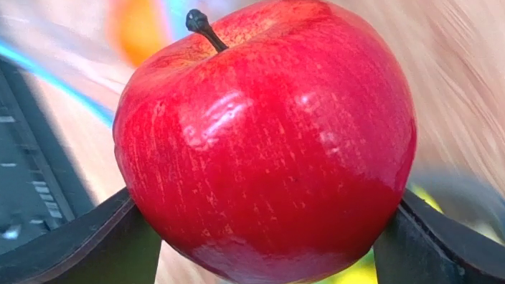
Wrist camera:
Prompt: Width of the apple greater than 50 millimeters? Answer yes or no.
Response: Yes.

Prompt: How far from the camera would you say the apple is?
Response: Depth: 93 millimeters.

